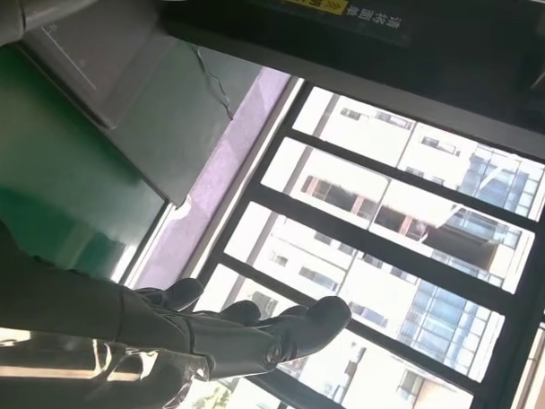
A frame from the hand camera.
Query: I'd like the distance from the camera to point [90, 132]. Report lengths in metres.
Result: Point [90, 132] sits about 0.508 m away.
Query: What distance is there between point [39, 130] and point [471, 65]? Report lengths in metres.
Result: It's about 0.474 m.
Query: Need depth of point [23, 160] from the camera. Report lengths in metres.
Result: Point [23, 160] sits about 0.427 m away.
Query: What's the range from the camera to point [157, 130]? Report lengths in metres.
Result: Roughly 0.622 m from the viewpoint.
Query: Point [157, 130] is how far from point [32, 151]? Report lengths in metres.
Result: Around 0.217 m, point to point.
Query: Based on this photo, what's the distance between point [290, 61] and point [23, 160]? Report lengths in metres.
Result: Looks like 0.330 m.
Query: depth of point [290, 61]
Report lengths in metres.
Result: Approximately 0.448 m.
